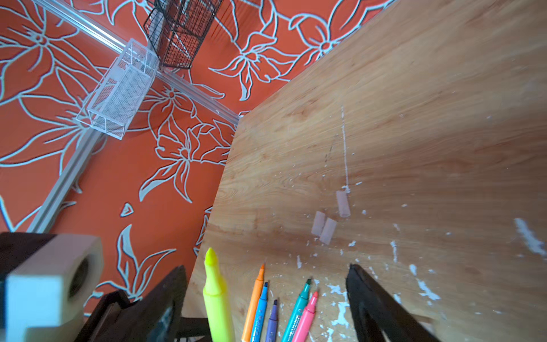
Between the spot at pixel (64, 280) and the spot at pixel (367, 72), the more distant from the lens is the spot at pixel (367, 72).
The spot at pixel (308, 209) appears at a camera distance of 0.36 m.
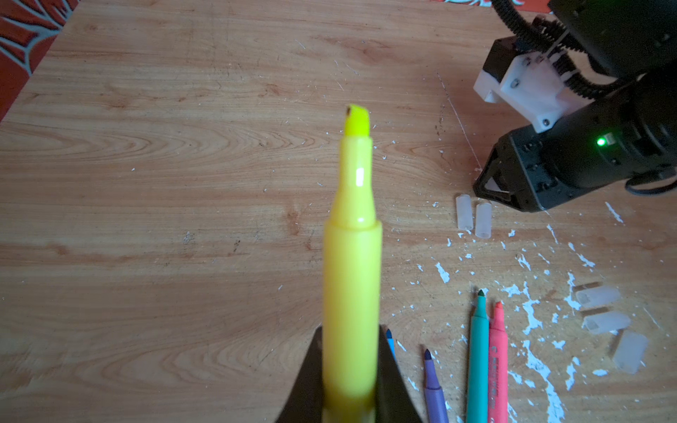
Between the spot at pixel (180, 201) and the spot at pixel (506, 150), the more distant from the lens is the spot at pixel (180, 201).
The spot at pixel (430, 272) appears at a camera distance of 0.25 m.
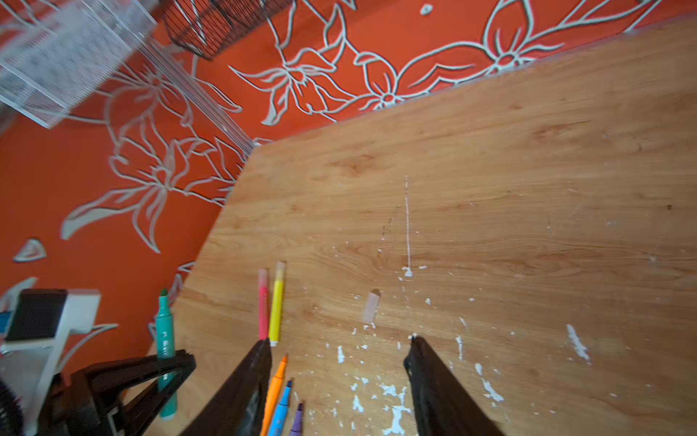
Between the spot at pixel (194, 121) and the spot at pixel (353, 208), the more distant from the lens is the spot at pixel (194, 121).
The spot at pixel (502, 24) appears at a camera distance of 0.42 m.
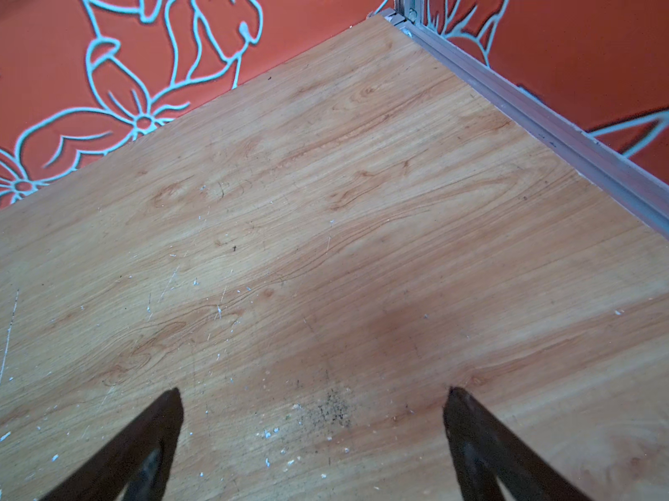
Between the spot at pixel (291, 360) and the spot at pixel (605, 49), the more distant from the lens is the spot at pixel (605, 49).
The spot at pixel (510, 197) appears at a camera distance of 0.23 m.
